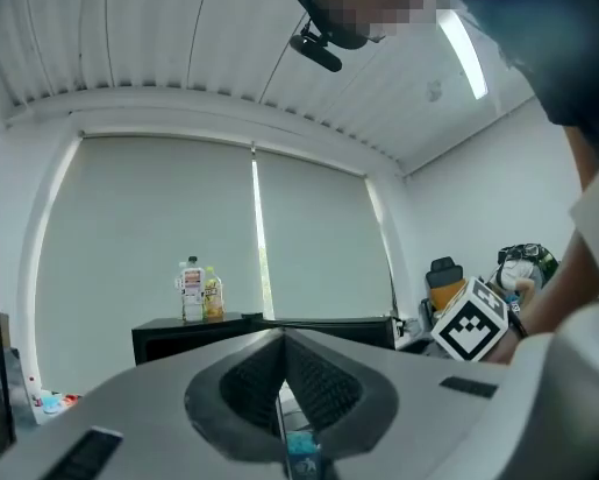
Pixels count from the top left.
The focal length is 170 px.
<question>What's the camera's distance to the point at <316, 210>? Use a full sentence.</question>
<answer>In camera coordinates, the point at <316, 210> has a depth of 1.85m.</answer>
<question>Give me the range from the camera to the point at <226, 112>. Use a full sentence.</question>
<answer>The camera is separated from the point at <226, 112> by 1.36m.</answer>
<question>Of the point at <332, 164> and the point at <280, 228>, which lies nearer to the camera? Use a full sentence.</question>
<answer>Comparing the point at <332, 164> with the point at <280, 228>, the nearer to the camera is the point at <280, 228>.</answer>
